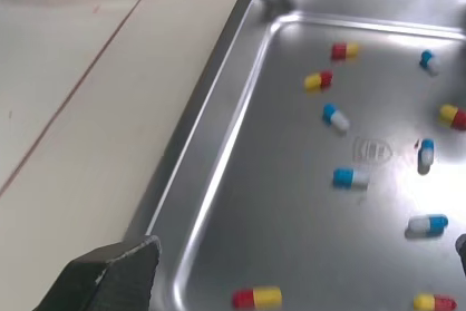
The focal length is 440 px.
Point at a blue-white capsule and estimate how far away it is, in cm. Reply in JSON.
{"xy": [425, 225], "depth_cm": 22.8}
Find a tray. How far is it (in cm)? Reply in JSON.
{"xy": [244, 206], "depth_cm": 24.1}
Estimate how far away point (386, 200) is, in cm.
24.1
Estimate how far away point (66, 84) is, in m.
0.30
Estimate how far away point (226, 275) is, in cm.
21.7
